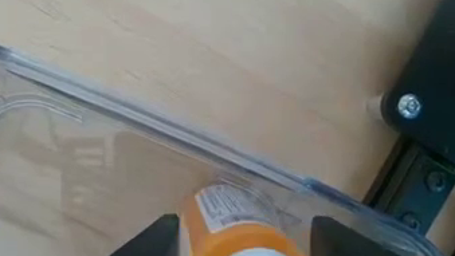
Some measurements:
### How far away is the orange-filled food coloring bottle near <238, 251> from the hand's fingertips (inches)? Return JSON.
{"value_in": 0.3}

